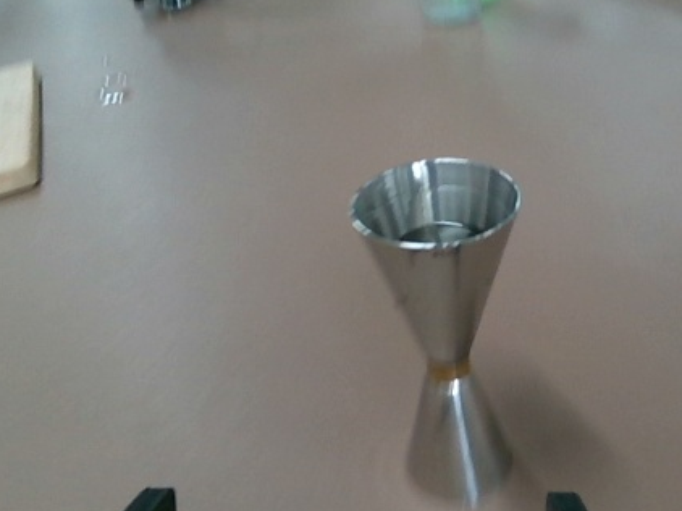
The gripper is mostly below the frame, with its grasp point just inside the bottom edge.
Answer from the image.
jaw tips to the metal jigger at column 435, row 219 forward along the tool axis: 0.030 meters.
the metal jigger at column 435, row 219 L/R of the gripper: Right.
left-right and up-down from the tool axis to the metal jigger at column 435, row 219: 0.020 meters to the right and 0.074 meters up.
